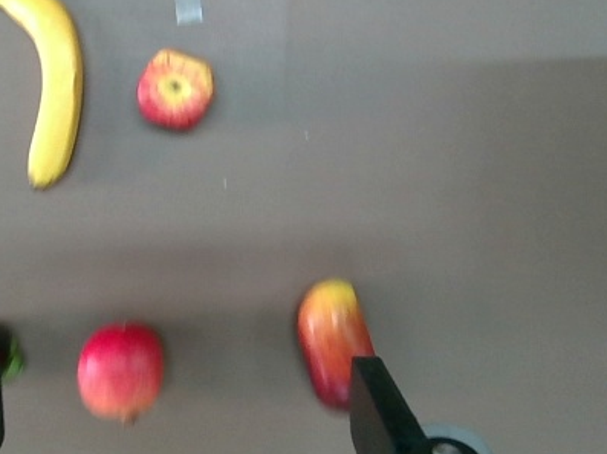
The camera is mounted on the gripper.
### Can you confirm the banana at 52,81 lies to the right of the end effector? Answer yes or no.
No

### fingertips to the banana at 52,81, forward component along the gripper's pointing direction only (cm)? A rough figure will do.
36

